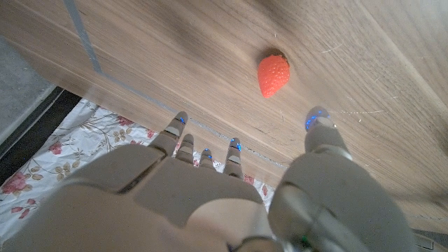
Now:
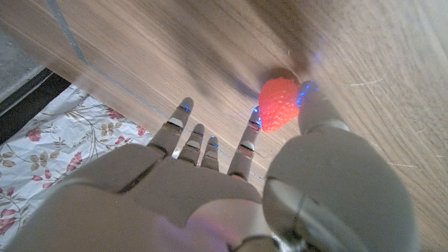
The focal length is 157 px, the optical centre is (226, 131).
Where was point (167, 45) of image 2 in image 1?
[180, 45]
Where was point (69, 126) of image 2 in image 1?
[85, 137]
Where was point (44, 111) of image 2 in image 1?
[61, 126]
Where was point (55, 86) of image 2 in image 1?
[67, 102]
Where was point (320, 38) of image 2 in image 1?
[295, 21]
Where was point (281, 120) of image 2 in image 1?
[276, 85]
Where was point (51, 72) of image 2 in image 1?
[62, 89]
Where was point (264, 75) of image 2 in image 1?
[259, 56]
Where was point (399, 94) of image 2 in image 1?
[355, 53]
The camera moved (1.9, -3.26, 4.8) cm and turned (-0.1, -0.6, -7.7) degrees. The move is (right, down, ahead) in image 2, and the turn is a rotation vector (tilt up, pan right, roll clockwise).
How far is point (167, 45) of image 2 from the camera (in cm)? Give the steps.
Same point in image 1: (180, 45)
Lens distortion: small, but non-square pixels can throw off triangulation
Depth ≈ 18.0 cm
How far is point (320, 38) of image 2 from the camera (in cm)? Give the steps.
Same point in image 1: (295, 21)
Lens distortion: small, but non-square pixels can throw off triangulation
Depth ≈ 11.1 cm
